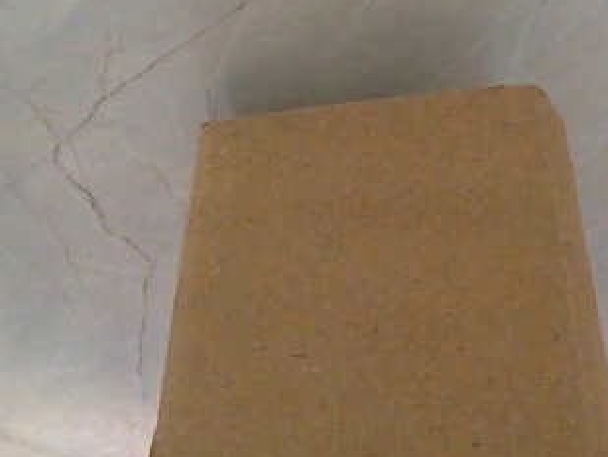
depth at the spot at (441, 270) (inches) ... 3
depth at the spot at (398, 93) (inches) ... 5
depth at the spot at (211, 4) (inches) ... 4
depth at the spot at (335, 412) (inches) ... 3
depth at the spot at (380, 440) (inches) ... 3
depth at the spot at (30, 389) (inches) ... 8
